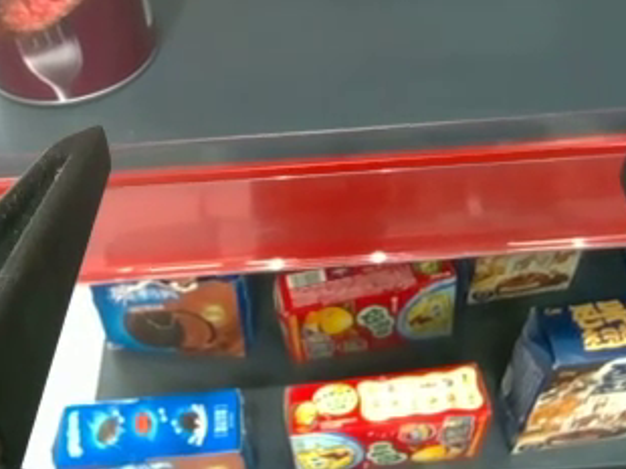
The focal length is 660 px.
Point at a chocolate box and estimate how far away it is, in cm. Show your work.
Pixel: (374, 421)
Edge pixels: (290, 433), (488, 408)
Size in the image = sqrt((488 - 290)^2 + (433 - 408)^2) = 200 px
Physical size ≈ 14.6 cm
Depth = focal length * physical size / size in the image = 660 * 14.6 / 200 = 48.2 cm
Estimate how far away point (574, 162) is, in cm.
21.9
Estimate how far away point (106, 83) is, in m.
0.232
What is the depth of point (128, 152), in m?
0.216
